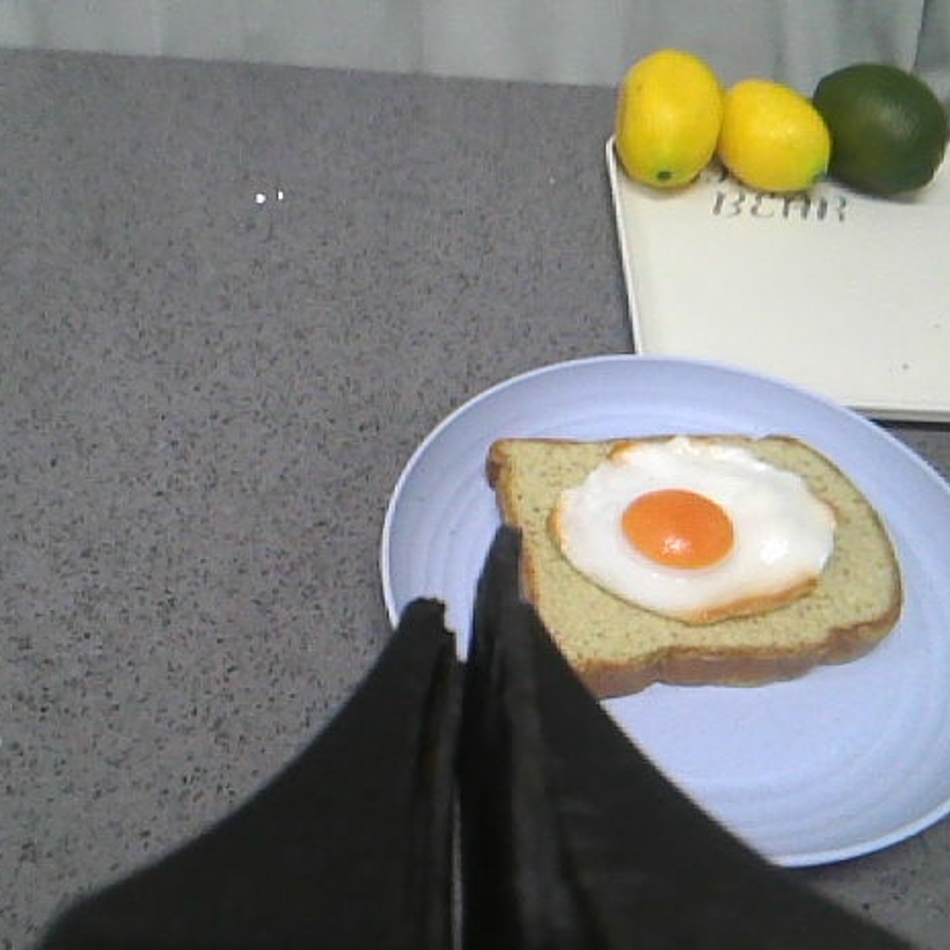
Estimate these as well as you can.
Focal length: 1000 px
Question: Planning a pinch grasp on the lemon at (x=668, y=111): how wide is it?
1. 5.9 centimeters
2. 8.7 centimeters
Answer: 1. 5.9 centimeters

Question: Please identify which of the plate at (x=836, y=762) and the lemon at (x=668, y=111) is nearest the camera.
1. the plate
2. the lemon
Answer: 1. the plate

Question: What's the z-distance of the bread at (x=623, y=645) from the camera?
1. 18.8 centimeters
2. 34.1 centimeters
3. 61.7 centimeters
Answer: 2. 34.1 centimeters

